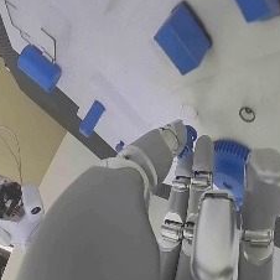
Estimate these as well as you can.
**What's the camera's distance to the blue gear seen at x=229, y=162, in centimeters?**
It's roughly 12.3 centimeters from the lens.

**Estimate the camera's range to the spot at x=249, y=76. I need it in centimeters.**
Depth: 8.1 centimeters.

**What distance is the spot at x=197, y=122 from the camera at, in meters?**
I'd say 0.137 meters.

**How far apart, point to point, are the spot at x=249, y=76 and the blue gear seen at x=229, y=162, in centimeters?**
About 6.1 centimeters, straight-line.

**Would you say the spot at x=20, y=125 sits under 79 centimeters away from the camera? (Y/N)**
N

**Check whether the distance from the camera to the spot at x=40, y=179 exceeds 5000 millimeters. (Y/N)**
N

